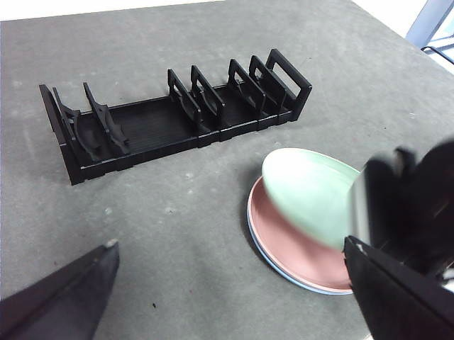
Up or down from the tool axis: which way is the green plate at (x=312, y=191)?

down

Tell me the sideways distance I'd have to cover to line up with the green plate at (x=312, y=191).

11 cm to the right

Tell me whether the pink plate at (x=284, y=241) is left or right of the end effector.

right

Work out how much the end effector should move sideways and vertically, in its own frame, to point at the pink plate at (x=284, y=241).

7 cm to the right, 17 cm down

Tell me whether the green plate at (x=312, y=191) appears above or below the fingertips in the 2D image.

above

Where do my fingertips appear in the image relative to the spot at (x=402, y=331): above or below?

above

